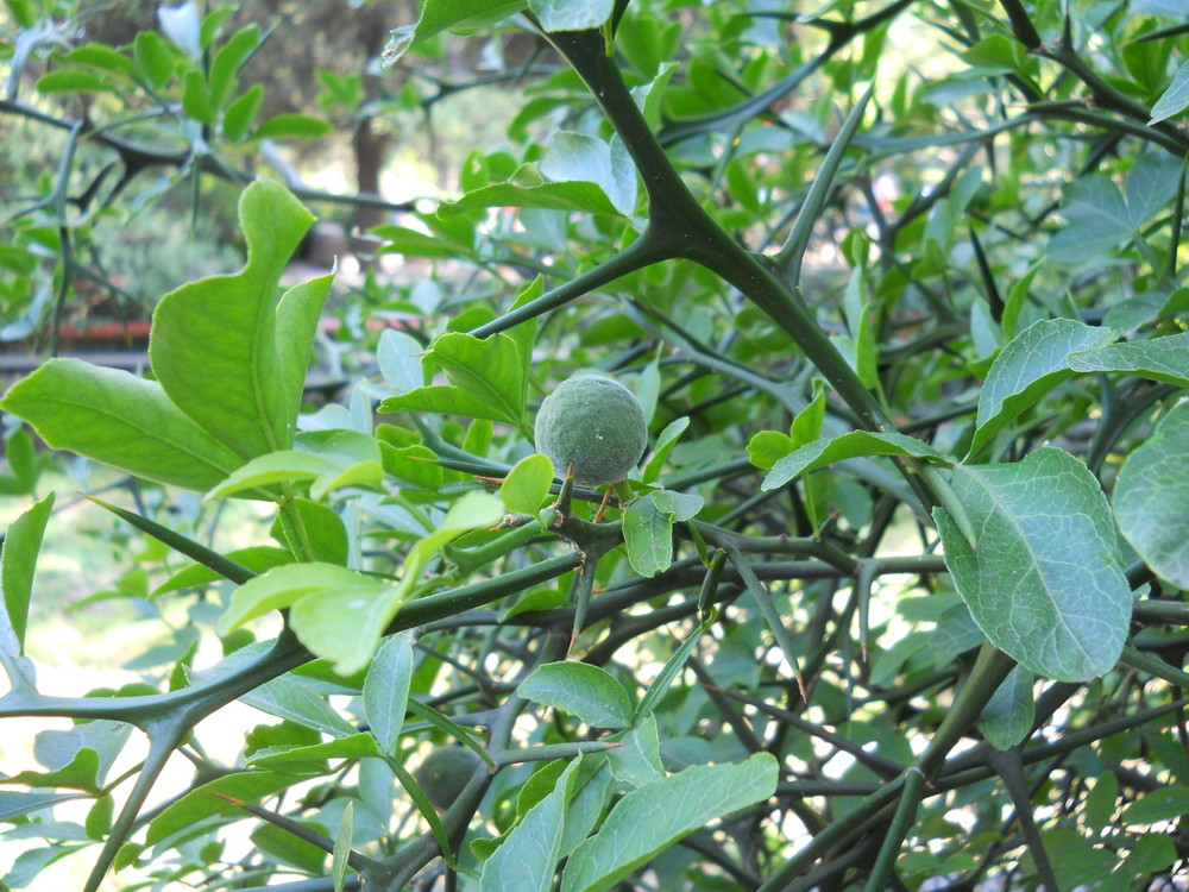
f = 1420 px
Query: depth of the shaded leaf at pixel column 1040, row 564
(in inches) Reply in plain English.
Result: In camera coordinates, the shaded leaf at pixel column 1040, row 564 has a depth of 10.9 in.
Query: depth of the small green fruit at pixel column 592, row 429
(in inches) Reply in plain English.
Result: In camera coordinates, the small green fruit at pixel column 592, row 429 has a depth of 12.4 in.
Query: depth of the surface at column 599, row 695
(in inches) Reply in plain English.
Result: In camera coordinates, the surface at column 599, row 695 has a depth of 12.9 in.
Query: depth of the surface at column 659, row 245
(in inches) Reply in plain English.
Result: In camera coordinates, the surface at column 659, row 245 has a depth of 12.0 in.
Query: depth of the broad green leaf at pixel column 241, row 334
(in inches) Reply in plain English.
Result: In camera coordinates, the broad green leaf at pixel column 241, row 334 has a depth of 10.1 in.
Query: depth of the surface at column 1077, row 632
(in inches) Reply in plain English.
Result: In camera coordinates, the surface at column 1077, row 632 has a depth of 10.4 in.
